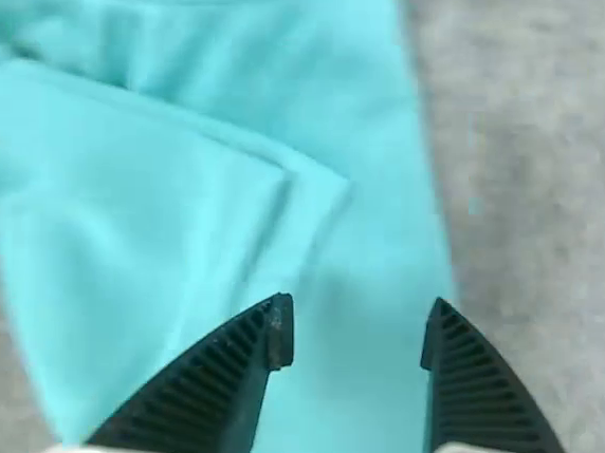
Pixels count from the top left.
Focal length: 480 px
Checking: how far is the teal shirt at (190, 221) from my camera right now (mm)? 165 millimeters
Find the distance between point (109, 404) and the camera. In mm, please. 176 millimeters
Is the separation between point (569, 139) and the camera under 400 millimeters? yes
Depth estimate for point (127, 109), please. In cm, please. 15.6 centimeters
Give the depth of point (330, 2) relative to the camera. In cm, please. 15.8 centimeters
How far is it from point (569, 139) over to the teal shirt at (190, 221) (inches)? 5.6 inches
